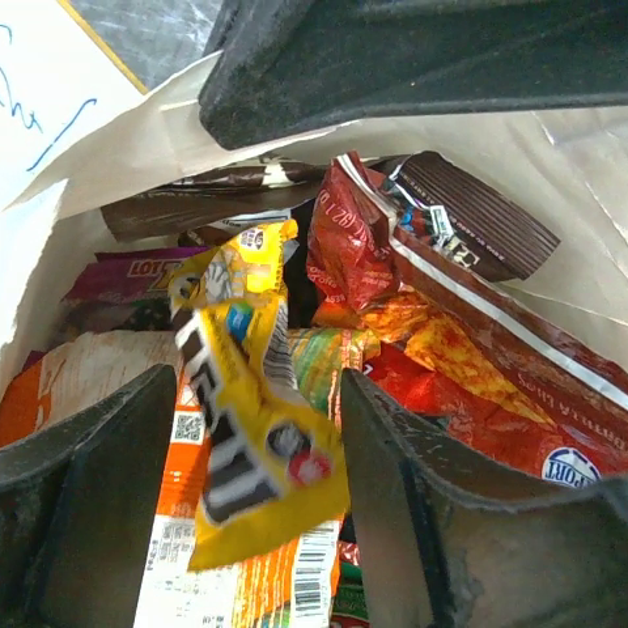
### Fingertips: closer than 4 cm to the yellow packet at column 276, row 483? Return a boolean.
True

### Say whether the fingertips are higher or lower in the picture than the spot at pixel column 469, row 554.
Higher

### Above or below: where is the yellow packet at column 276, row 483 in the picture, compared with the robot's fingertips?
Below

